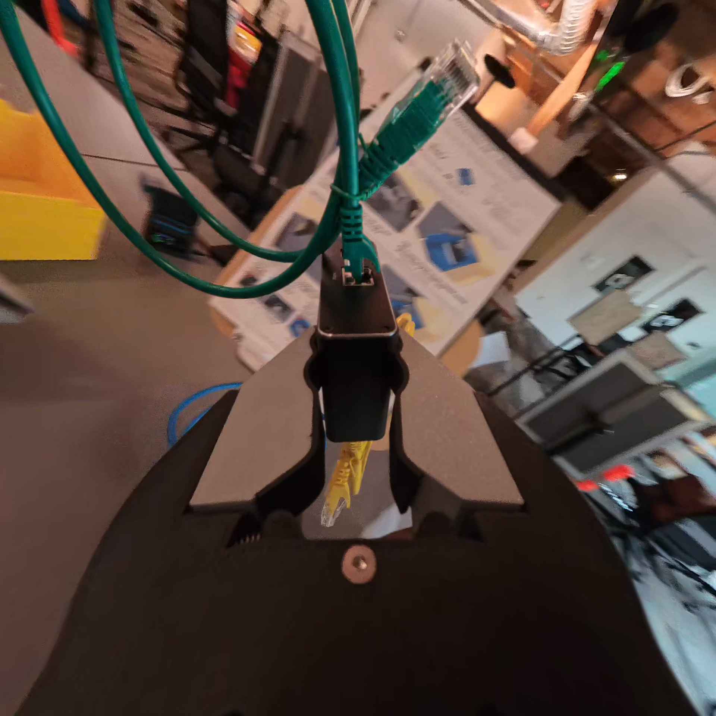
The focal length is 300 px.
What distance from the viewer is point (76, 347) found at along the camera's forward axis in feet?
1.191

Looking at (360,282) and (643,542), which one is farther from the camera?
(643,542)

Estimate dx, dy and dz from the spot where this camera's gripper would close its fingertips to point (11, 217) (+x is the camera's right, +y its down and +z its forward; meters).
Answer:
(-0.393, -0.145, 0.188)

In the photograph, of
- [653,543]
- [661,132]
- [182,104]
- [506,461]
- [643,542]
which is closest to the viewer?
[506,461]

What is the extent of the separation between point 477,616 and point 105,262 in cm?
61.0

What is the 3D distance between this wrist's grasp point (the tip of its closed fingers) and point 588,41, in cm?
581.6

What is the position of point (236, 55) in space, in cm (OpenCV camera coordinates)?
(-87.9, -218.6, 217.0)

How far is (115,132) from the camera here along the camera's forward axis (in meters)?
0.695

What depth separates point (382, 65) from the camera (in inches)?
196.54

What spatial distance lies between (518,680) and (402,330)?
102mm

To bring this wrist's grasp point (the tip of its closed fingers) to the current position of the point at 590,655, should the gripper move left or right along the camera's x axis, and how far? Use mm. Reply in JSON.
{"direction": "right", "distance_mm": 32}

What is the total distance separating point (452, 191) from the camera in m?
0.416

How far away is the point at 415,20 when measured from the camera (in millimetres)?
4599

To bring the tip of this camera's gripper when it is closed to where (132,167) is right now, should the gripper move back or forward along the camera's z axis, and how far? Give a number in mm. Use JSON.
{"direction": "forward", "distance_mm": 494}

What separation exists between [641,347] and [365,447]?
250.9 cm

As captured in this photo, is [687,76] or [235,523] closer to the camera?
[235,523]

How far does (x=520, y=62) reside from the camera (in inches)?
191.61

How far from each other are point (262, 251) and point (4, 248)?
428 mm

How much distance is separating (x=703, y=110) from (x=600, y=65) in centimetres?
149.6

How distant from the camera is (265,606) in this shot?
0.147 ft

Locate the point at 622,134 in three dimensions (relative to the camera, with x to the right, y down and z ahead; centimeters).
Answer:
(403.4, -340.8, 458.7)

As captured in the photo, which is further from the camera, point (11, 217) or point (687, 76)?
point (687, 76)

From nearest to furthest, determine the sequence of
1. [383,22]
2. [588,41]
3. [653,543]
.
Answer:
1. [653,543]
2. [588,41]
3. [383,22]

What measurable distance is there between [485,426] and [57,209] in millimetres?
528

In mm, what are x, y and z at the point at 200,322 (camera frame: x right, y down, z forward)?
(-258, -58, 491)

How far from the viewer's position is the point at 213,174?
2.361 m

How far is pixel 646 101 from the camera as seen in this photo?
13.630 ft
